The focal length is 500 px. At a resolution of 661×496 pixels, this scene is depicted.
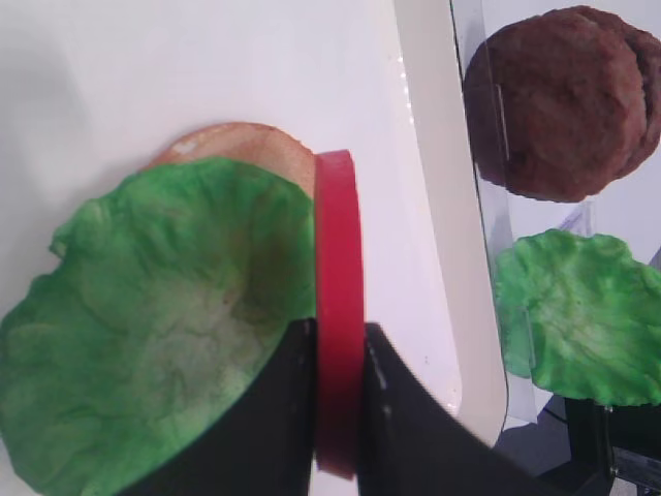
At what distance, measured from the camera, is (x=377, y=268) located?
0.238m

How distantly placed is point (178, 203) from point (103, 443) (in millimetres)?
69

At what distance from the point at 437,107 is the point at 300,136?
75 millimetres

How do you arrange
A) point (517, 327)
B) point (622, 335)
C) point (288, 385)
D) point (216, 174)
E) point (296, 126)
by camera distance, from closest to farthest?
point (288, 385)
point (216, 174)
point (296, 126)
point (622, 335)
point (517, 327)

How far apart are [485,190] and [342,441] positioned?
0.208 m

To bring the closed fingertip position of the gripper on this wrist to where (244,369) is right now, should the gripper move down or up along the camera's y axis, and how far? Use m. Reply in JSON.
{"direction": "down", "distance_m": 0.020}

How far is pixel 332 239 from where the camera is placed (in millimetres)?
95

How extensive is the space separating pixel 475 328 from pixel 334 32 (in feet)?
0.552

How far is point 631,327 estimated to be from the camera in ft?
0.897

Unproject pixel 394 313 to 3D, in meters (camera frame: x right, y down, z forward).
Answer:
(0.031, 0.043, 0.248)

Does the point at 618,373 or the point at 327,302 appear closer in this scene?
the point at 327,302

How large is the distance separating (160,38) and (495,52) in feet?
0.498

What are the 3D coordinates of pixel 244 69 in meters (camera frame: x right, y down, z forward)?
(-0.031, -0.056, 0.182)

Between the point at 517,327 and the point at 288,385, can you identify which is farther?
the point at 517,327

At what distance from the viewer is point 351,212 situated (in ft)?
0.320

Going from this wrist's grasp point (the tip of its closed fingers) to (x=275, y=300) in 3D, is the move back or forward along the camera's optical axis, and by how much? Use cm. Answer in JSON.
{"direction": "forward", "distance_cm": 5.0}

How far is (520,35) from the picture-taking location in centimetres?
22.6

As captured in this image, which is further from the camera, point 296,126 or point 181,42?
point 296,126

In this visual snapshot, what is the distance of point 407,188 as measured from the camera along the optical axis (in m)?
0.247

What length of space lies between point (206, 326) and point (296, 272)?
0.117 feet

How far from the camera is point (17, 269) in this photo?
13.9 centimetres

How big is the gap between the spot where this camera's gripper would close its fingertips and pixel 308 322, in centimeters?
1.0

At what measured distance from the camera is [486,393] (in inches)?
11.25

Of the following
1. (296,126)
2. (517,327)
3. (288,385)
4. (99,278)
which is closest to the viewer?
(288,385)

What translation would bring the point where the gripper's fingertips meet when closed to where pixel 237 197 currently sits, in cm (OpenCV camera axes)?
(-3.1, -3.7, 3.9)

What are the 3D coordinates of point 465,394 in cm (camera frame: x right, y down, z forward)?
(7.7, 9.7, 29.2)

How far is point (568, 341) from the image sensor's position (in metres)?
0.299
